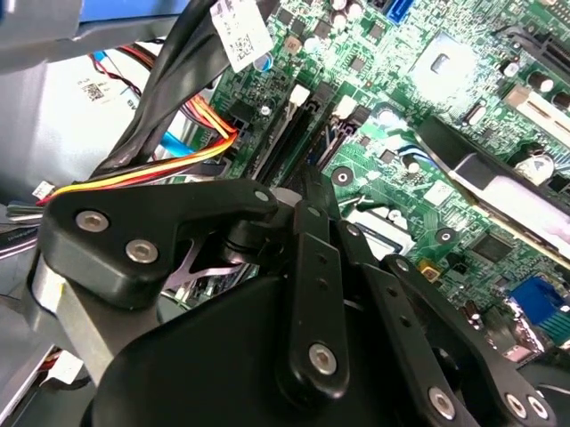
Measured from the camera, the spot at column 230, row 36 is 9.6 cm away.
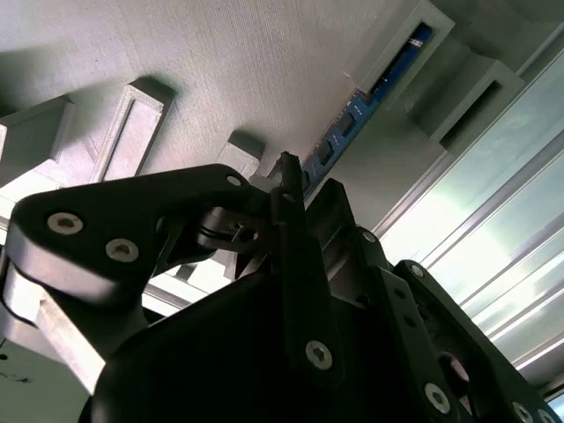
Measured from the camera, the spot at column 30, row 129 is 14.2 cm away.
